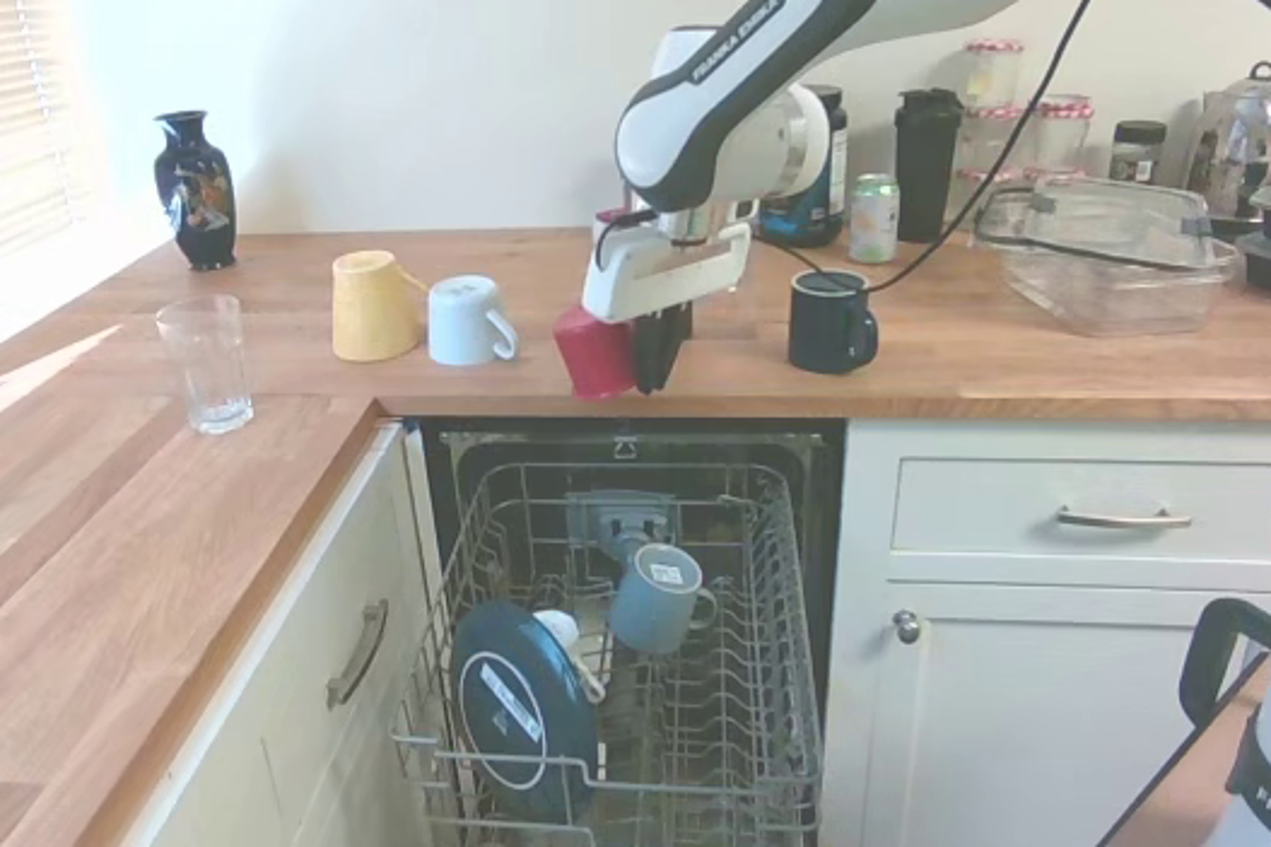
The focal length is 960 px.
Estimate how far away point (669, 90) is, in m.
0.703
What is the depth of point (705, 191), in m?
0.723
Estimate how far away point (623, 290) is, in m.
0.852
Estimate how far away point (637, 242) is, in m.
0.843
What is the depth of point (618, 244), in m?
0.839
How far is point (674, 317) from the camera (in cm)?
93.3
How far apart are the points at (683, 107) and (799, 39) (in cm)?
10.1
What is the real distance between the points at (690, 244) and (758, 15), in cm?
27.2
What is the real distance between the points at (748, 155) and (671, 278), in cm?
19.1
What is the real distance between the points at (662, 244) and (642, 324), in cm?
9.3
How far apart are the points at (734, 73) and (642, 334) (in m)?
0.327
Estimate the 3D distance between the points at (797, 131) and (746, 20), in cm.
12.9
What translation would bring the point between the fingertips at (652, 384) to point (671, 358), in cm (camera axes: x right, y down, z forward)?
1.8, -2.7, -1.3
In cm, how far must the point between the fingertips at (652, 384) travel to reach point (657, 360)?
3.8
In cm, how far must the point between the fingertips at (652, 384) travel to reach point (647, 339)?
6.2
